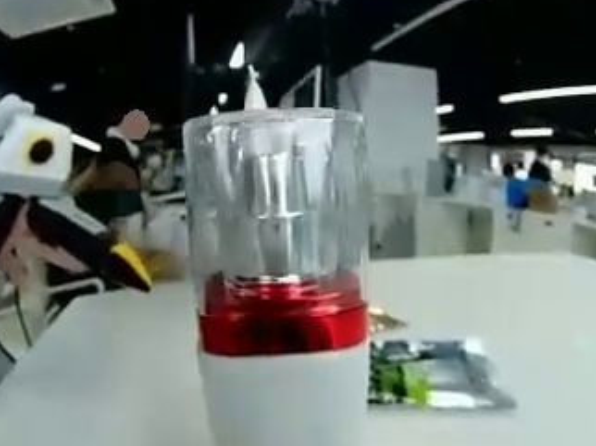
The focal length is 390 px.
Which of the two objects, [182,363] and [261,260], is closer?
[261,260]

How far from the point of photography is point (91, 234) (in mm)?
296

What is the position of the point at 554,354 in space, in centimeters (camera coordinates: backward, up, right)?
(-31.0, -11.4, 25.5)

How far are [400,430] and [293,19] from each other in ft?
1.929

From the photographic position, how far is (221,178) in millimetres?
78

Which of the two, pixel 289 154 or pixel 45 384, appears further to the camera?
pixel 45 384

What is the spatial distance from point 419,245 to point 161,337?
12.268 feet

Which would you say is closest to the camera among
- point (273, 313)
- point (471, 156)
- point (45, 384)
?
point (273, 313)

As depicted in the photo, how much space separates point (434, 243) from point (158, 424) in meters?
3.846

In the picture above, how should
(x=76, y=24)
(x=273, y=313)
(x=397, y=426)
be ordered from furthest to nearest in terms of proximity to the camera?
(x=76, y=24) > (x=397, y=426) > (x=273, y=313)

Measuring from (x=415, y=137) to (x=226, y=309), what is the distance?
501.1cm

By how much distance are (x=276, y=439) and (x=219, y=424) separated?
1.6 cm

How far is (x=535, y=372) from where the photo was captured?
276 millimetres

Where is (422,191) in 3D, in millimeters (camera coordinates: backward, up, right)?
(-4064, 377, 1325)

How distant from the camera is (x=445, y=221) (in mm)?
3729

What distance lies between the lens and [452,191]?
3709 millimetres

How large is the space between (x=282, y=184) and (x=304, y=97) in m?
0.751

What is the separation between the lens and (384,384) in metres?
0.274

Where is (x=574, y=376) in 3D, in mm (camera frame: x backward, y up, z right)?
(-262, -118, 246)

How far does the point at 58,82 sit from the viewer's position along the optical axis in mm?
4178

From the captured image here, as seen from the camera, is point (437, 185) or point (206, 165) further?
point (437, 185)

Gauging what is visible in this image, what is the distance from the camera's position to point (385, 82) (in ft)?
15.394

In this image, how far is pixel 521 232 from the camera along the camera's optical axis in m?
2.513
